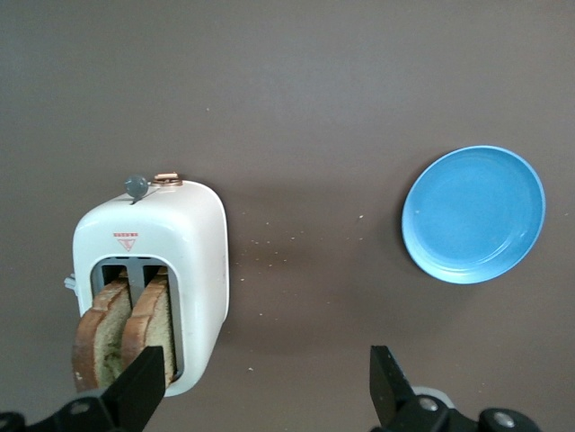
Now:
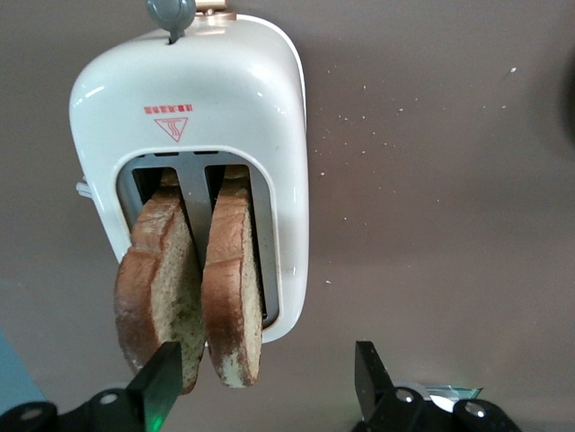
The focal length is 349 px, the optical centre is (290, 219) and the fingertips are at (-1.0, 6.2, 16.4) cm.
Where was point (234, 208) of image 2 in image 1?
[155, 289]
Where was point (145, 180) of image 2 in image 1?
[110, 273]
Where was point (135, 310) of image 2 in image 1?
[85, 339]
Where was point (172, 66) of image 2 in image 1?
[130, 214]
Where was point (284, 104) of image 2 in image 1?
[187, 234]
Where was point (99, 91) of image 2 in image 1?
[91, 224]
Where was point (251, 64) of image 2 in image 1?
[170, 214]
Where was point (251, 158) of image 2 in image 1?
[167, 262]
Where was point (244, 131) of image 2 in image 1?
[164, 247]
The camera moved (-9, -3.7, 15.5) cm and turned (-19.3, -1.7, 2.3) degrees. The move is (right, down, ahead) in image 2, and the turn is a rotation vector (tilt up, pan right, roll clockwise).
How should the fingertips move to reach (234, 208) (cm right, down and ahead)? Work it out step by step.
Match in image 1: (155, 289)
Lens distortion: small
With the camera's turn undone = (155, 289) rotated by (19.3, 1.7, -2.3) degrees = (169, 175)
Disparity in x = 169 − 234 = -65 px
Pixels from centre = 169 − 290 = -121 px
Depth = (focal length × move right − pixels from centre × move ahead) / disparity = (349 × (-9) − (-121) × 15.5) / (-65) = (-3141 − (-1875.5)) / (-65) = -1265.5 / (-65) = 19.5 cm
Right of the camera = (x − centre x) × depth / focal length = (234 − 290) × 19.5 / 349 = -3.1 cm
Down from the camera = (y − centre y) × depth / focal length = (208 − 219) × 19.5 / 349 = -0.6 cm
From the fingertips = (right, down, depth) − fingertips = (-3.1, -0.6, 19.5) − (-1.0, 6.2, 16.4) = (-2.1, -6.8, 3.1) cm
If I closed now, would that point be between the fingertips? no
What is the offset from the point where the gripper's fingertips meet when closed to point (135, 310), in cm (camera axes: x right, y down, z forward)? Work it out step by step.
Match in image 1: (85, 339)
Lens distortion: small
With the camera's turn undone = (85, 339) rotated by (19.3, 1.7, -2.3) degrees = (112, 223)
Disparity in y = 223 − 310 = -87 px
Pixels from centre = 223 − 219 = 4 px
Depth = (focal length × move down − pixels from centre × move ahead) / disparity = (349 × (-3.7) − 4 × 15.5) / (-87) = (-1291.3 − 62) / (-87) = -1353.3 / (-87) = 15.6 cm
Right of the camera = (x − centre x) × depth / focal length = (135 − 290) × 15.6 / 349 = -6.9 cm
Down from the camera = (y − centre y) × depth / focal length = (310 − 219) × 15.6 / 349 = 4.1 cm
From the fingertips = (right, down, depth) − fingertips = (-6.9, 4.1, 15.6) − (-1.0, 6.2, 16.4) = (-5.9, -2.1, -0.8) cm
If I closed now, would that point be between the fingertips? no
